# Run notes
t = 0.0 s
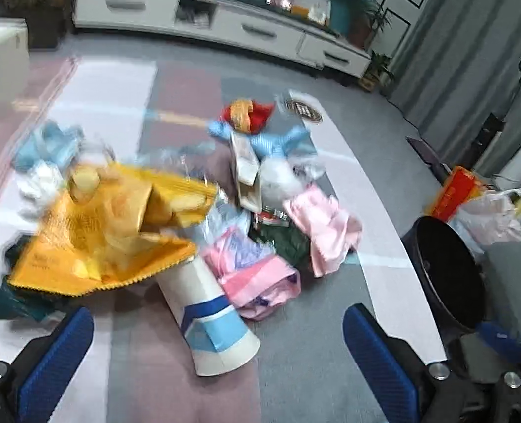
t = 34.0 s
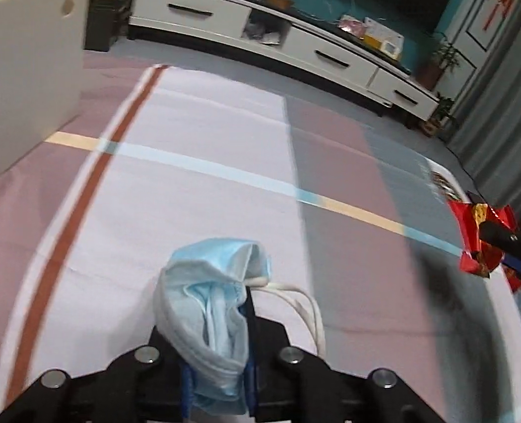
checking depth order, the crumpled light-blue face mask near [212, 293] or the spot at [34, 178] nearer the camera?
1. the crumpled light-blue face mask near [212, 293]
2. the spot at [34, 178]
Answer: 1
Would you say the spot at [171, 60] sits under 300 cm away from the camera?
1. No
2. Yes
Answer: 2
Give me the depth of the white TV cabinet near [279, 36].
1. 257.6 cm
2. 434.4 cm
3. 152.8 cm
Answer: 3
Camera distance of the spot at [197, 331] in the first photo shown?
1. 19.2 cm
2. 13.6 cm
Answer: 1
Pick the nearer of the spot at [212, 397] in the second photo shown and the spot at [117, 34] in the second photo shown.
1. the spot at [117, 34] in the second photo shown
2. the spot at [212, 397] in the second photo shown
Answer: 2
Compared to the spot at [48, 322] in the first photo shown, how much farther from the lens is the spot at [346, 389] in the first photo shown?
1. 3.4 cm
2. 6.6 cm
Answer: 2
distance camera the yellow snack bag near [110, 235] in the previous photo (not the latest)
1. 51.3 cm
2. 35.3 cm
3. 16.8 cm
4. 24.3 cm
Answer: 3
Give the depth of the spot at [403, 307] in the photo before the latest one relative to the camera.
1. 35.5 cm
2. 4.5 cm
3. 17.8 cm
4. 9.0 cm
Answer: 1
